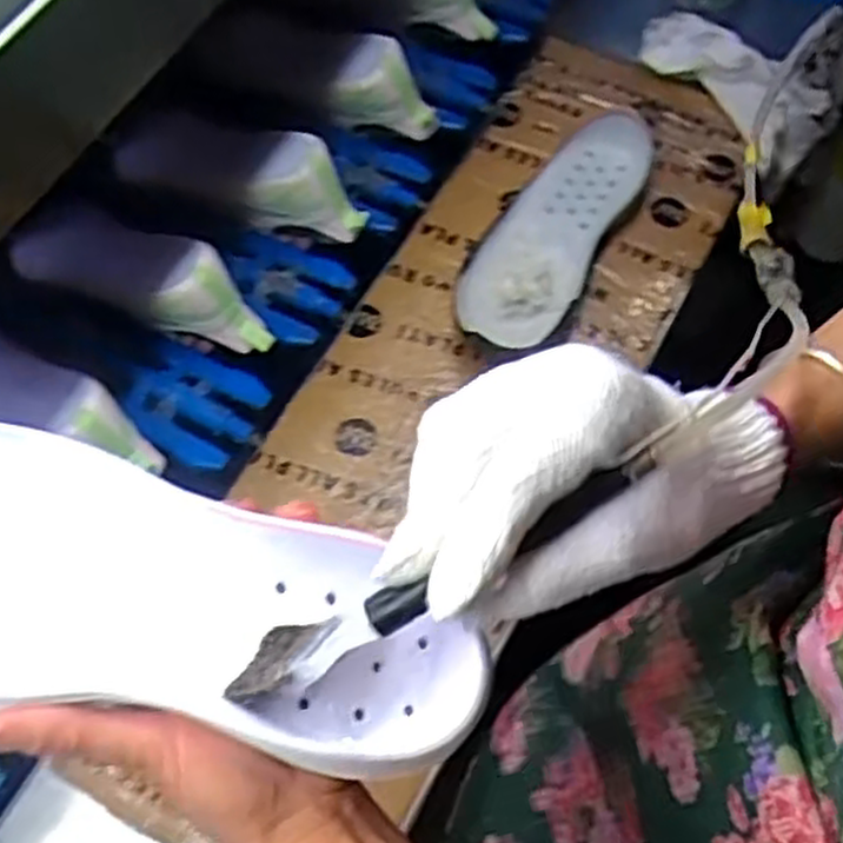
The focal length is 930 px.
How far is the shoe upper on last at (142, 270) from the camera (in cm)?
75.1
